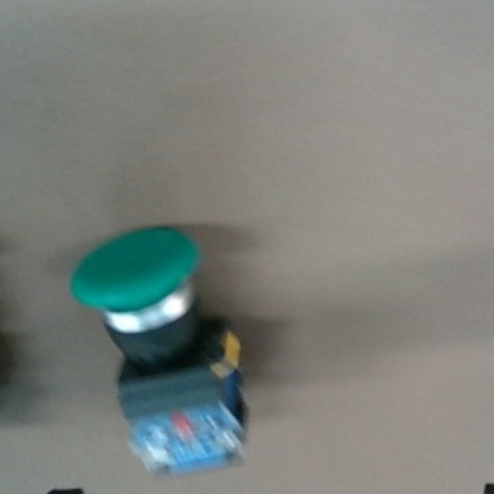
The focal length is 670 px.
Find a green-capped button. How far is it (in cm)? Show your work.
Pixel: (130, 273)
Edge pixels: (78, 299), (191, 243)
Span in pixels = √((191 − 78)² + (299 − 243)²) = 126 px
Actual span ≈ 3.8 cm
Distance = focal length × actual span / span in pixels = 670 × 3.8 / 126 = 20.2 cm
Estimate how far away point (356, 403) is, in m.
0.255
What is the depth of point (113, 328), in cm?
20.3
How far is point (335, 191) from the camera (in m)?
0.218
